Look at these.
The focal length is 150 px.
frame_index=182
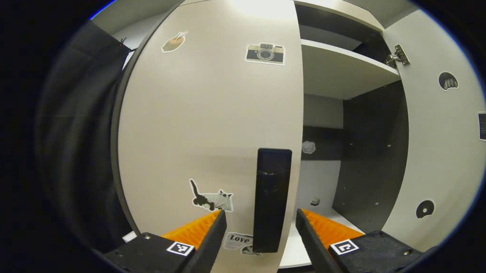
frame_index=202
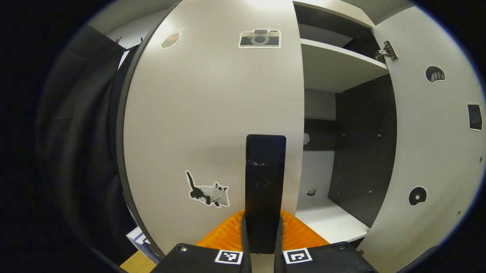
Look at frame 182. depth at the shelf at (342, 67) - 8.5 centimetres
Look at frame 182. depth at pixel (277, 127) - 9.3 centimetres
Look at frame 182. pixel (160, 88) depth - 10.1 centimetres
